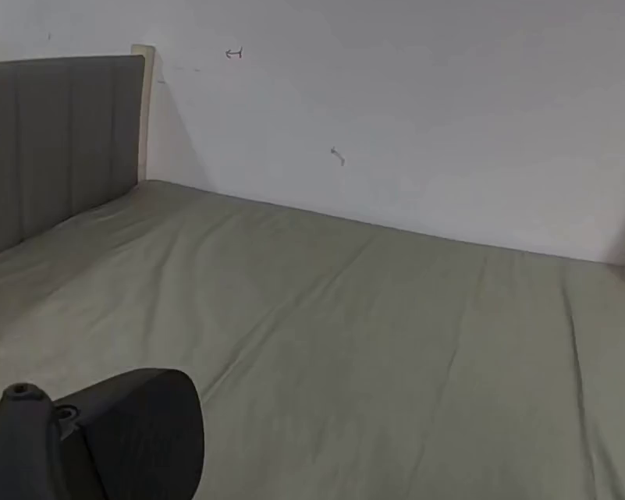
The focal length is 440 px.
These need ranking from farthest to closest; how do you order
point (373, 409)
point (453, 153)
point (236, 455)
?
point (453, 153) → point (373, 409) → point (236, 455)

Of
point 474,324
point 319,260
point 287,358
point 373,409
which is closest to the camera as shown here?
point 373,409

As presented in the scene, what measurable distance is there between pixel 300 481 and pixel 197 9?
1.126m

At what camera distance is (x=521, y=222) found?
1.102 m

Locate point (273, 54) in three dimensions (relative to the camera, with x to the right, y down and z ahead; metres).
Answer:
(-0.121, -0.494, 1.085)

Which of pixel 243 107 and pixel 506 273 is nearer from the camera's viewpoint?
pixel 506 273

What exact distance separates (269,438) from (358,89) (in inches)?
33.63

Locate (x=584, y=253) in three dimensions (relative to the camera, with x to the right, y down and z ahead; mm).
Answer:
(760, 32, 1093)

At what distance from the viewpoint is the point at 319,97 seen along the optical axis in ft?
3.607

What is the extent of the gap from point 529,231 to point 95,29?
142.0 centimetres

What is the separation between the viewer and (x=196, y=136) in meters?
1.227

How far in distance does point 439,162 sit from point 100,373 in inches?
35.51

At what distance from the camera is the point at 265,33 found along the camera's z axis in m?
1.068

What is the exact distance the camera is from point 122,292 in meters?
0.750

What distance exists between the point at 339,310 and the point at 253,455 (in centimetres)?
34.6

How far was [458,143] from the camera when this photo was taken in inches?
41.79

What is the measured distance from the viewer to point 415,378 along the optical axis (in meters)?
0.629

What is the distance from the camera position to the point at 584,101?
0.935m

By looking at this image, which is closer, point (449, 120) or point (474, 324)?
point (474, 324)

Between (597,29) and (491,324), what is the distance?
0.797m

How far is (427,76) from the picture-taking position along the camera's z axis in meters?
1.012

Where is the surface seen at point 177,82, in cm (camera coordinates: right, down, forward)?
(-40.1, -44.7, 117.8)

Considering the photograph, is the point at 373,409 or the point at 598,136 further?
the point at 598,136
